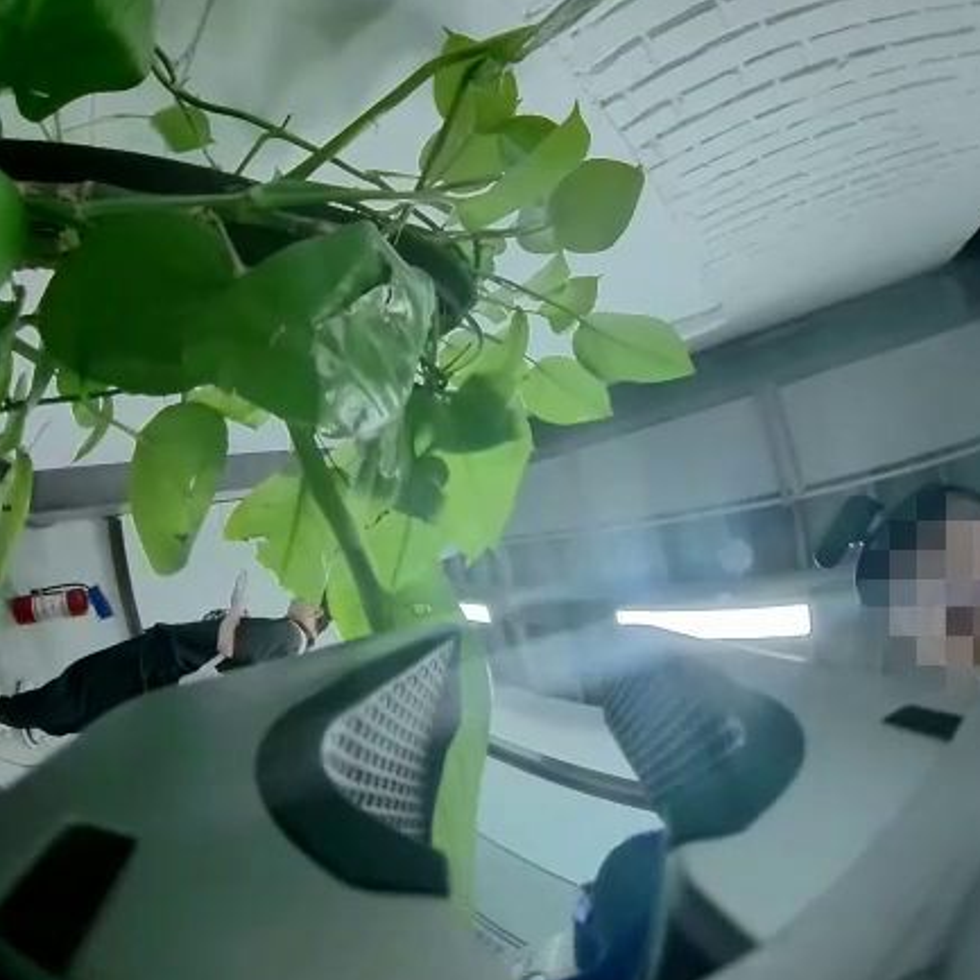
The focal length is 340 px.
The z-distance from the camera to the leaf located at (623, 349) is 0.428 metres.
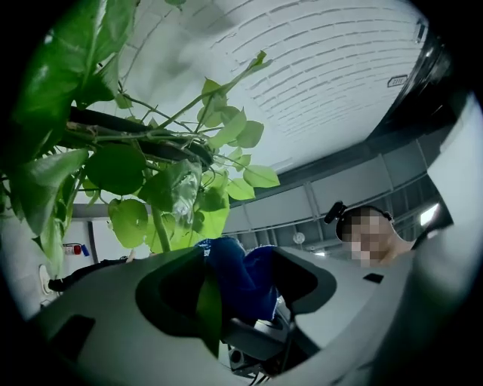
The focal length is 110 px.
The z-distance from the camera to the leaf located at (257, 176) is 0.483 metres.
